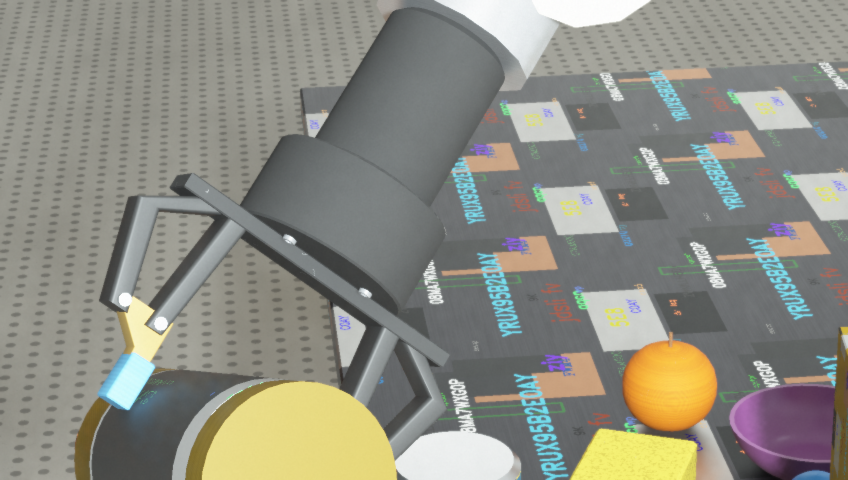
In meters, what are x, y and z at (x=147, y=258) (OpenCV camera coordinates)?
(-0.448, 0.030, 3.591)

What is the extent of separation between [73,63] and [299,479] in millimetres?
3933

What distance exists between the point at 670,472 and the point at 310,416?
709 millimetres

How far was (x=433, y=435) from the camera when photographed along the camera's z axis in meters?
1.247

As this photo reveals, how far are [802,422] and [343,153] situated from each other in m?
0.770

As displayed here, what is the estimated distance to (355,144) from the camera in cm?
77.3

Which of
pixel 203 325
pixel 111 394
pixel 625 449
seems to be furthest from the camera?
pixel 203 325

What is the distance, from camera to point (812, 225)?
1803mm

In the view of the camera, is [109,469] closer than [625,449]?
Yes

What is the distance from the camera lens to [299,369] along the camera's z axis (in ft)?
10.520

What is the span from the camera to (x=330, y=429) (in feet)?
2.233

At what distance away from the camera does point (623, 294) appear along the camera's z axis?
1684mm

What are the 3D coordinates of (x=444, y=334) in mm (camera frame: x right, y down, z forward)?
(15, 69, 1625)

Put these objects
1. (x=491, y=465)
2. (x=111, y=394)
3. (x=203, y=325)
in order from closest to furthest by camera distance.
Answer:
(x=111, y=394) → (x=491, y=465) → (x=203, y=325)

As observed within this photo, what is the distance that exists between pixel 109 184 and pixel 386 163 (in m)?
3.173

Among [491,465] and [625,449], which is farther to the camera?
[625,449]

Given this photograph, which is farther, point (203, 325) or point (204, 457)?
point (203, 325)

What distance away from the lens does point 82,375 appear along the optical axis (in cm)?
320.1

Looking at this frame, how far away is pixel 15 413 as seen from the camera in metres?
3.095

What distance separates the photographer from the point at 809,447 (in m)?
1.447

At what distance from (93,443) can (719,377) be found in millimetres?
850

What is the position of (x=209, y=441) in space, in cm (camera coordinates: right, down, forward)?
(-6.4, 6.1, 66.7)

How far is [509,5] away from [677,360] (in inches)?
27.65
